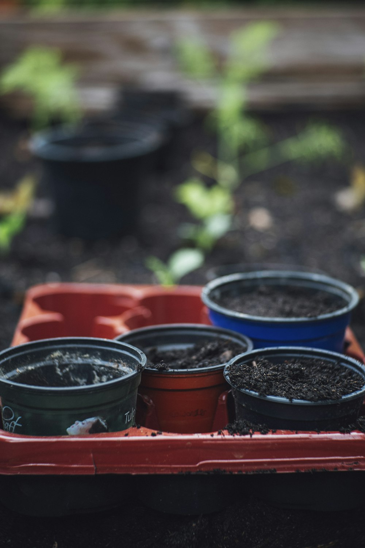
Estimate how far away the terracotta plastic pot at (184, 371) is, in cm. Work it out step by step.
Endpoints: (116, 339), (249, 339)
Actual size ≈ 33.0 cm
Size in pixels = 249 - 116 = 133 px
Focal length ≈ 580 px
Depth = focal length · actual size / size in pixels = 580 · 33.0 / 133 = 143.9 cm
